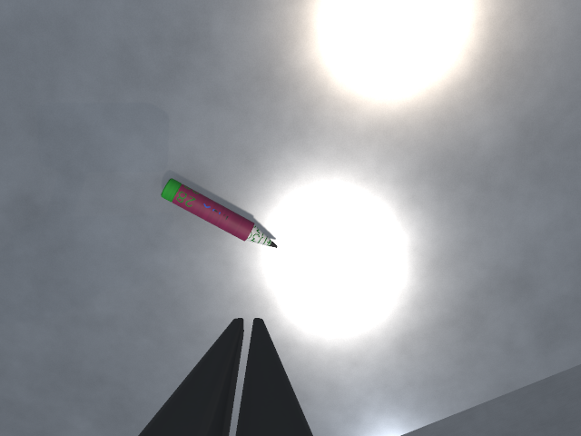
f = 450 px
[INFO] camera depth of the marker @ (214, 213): 35.7cm
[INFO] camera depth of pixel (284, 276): 39.3cm
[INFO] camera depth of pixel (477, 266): 39.3cm
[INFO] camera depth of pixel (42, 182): 36.4cm
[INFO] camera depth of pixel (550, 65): 34.2cm
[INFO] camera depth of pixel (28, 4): 32.4cm
